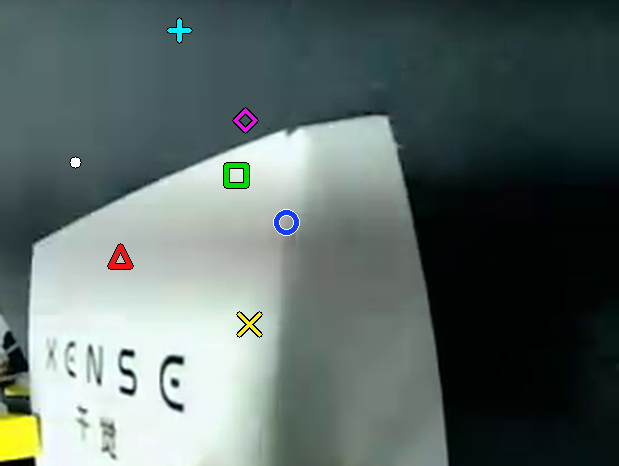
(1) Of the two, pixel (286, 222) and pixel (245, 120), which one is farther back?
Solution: Pixel (245, 120).
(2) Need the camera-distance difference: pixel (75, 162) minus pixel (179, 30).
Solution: Roughly 8.6 centimeters.
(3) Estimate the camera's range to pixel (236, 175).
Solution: Roughly 10.1 centimeters.
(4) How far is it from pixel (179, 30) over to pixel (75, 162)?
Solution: Roughly 13.0 centimeters.
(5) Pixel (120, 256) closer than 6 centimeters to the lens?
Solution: Nope.
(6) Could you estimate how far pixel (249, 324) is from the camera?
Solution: Roughly 9.0 centimeters.
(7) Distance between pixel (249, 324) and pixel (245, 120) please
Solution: Roughly 8.6 centimeters.
